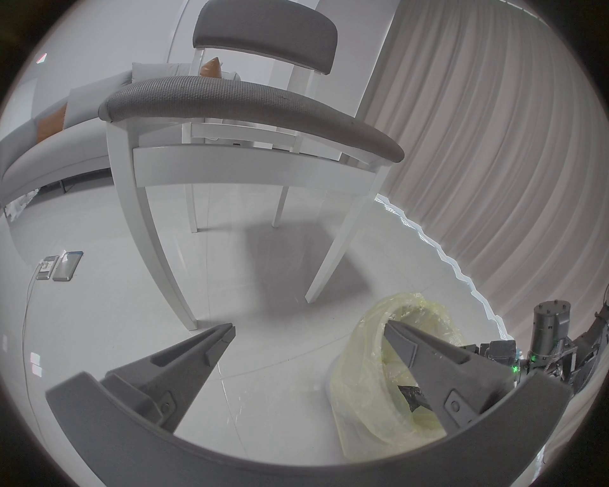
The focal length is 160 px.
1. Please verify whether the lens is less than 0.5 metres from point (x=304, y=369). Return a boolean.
true
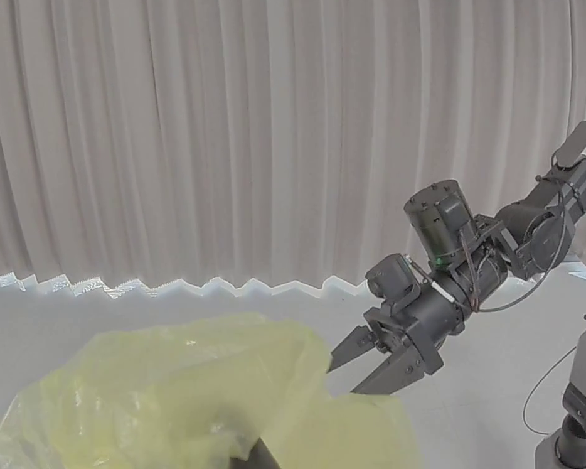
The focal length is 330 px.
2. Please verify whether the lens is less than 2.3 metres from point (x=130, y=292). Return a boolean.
true
